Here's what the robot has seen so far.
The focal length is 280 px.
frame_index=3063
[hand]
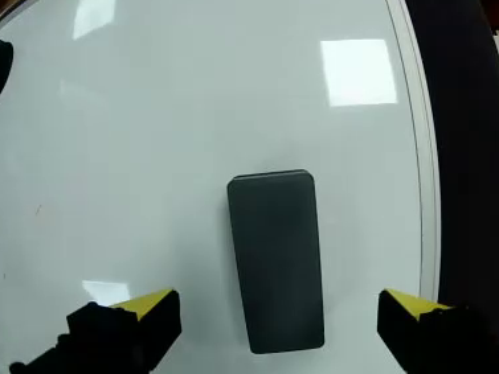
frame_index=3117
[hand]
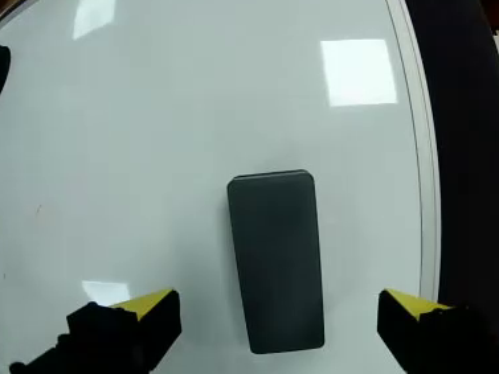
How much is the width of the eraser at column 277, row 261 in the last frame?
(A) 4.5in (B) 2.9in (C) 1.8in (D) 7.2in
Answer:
(C) 1.8in
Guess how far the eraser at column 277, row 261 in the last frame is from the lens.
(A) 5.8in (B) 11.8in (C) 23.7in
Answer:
(A) 5.8in
